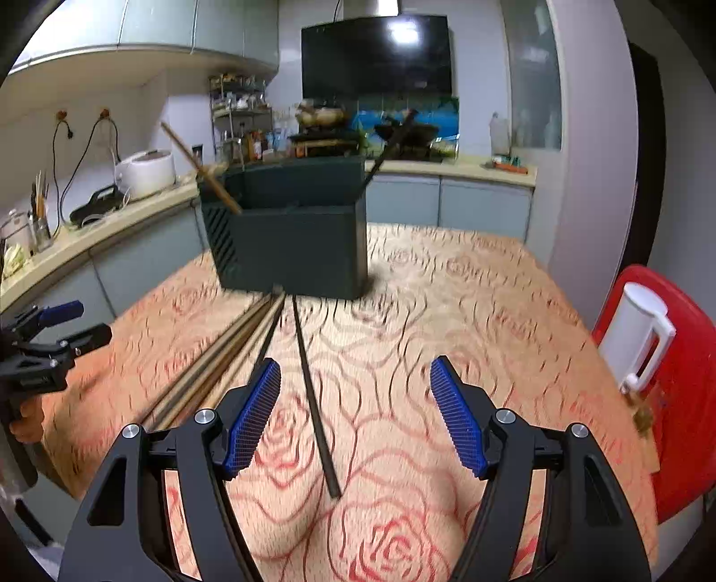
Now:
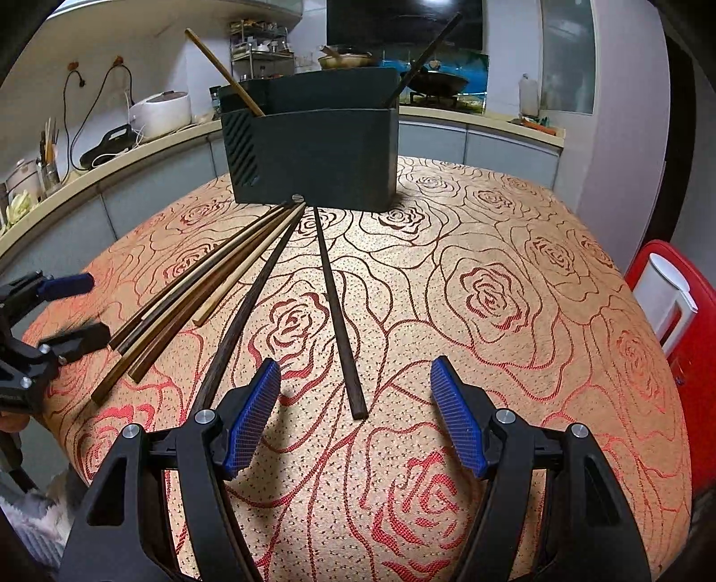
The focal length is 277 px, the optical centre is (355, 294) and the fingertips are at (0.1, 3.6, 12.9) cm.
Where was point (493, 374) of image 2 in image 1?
[443, 458]
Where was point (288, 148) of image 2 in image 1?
[265, 245]
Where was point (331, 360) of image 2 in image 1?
[313, 454]
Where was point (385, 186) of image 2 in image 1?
[356, 278]
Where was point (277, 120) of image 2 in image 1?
[253, 220]
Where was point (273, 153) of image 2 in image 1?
[252, 247]
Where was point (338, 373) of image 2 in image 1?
[318, 465]
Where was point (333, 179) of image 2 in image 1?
[308, 273]
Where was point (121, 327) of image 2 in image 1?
[136, 420]
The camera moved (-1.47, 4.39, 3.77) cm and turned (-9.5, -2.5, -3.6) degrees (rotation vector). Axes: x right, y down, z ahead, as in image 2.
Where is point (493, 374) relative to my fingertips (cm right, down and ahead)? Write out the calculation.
Same point in image 1: (443, 458)
Lens distortion: noticeable, but triangulation still works here
Without the rotation = (443, 458) rotated by (9.5, 2.5, 3.6) degrees = (440, 408)
Parallax in x = 440 − 493 = -53 px
Pixels from centre = 440 − 355 = 85 px
Depth = (focal length × move right − pixels from centre × move ahead) ÷ parallax = (277 × (-1.47) − 85 × 3.77) ÷ (-53) = (-407.19 − 320.45) ÷ (-53) = -727.64 ÷ (-53) = 13.7 cm
Right of the camera ≈ 7.8 cm
Down from the camera ≈ 4.5 cm
From the fingertips = (right, down, depth) − fingertips = (7.8, 4.5, 13.7) − (0.1, 3.6, 12.9) = (7.7, 0.9, 0.8) cm
Would the fingertips close on that exact spot? no
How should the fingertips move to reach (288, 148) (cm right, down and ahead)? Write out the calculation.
Same point in image 1: (265, 245)
Lens distortion: too large to triangulate
Depth ≈ 26.6 cm
Right of the camera ≈ -7.3 cm
Down from the camera ≈ -16.0 cm
From the fingertips = (right, down, depth) − fingertips = (-7.3, -16.0, 26.6) − (0.1, 3.6, 12.9) = (-7.4, -19.6, 13.7) cm
Would the fingertips close on that exact spot? no
